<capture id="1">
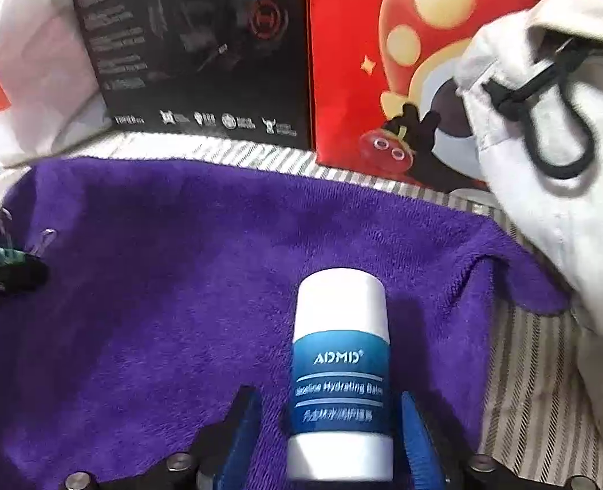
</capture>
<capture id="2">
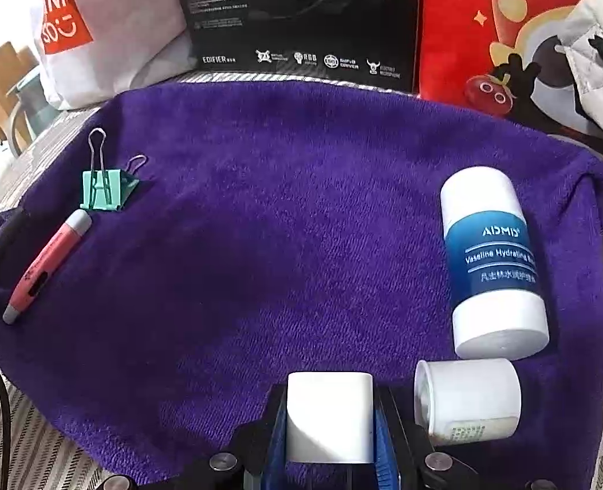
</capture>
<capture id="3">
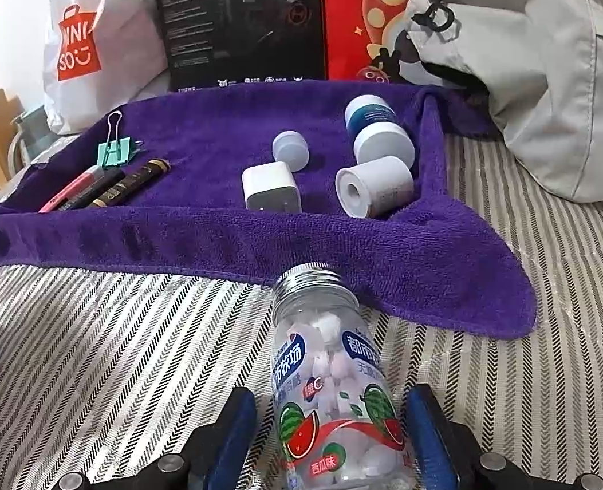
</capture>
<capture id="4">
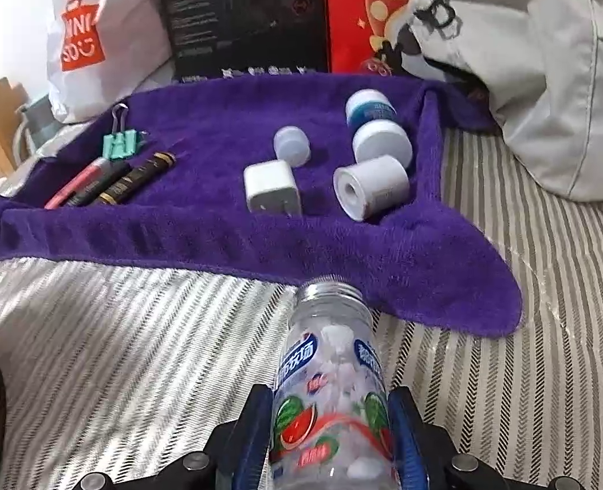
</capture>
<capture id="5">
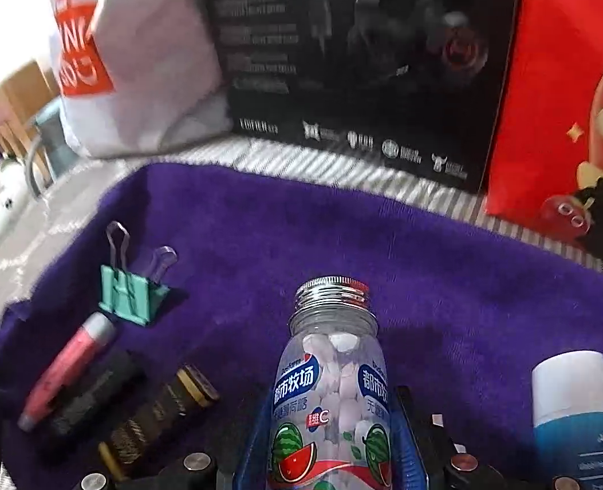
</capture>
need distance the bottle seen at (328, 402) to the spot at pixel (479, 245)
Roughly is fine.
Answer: 11 centimeters
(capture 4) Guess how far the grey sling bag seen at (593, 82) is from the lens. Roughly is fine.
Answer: 14 centimeters
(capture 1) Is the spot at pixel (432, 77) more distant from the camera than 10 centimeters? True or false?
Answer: True
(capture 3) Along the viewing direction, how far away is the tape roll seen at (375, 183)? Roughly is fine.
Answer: 17 centimeters
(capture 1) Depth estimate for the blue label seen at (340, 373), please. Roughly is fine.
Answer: 10 centimeters
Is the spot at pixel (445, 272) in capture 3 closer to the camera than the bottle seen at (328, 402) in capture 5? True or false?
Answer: False
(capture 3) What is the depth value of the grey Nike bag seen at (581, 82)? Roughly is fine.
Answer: 15 centimeters
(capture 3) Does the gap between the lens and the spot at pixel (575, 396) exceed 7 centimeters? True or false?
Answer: True
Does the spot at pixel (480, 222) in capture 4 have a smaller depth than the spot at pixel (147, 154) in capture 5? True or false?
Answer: True
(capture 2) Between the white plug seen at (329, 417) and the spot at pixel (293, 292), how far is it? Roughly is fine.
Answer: 7 centimeters
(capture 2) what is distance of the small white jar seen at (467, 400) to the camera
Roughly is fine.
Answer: 9 centimeters
